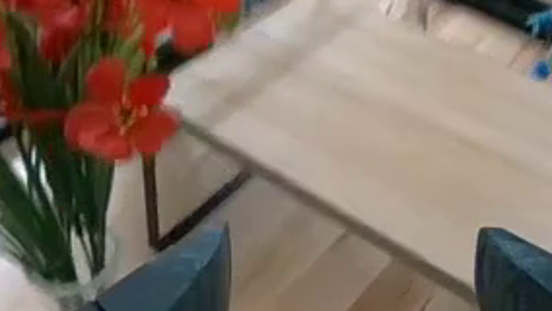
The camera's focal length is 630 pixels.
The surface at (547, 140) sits 38.2 cm from the camera.
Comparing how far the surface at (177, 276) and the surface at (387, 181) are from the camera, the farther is the surface at (387, 181).
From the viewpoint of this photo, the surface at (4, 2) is 21.5 cm away.
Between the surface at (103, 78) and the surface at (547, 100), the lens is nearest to the surface at (103, 78).
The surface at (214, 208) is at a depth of 51.4 cm.
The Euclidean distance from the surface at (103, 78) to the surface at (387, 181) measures 18.6 cm.
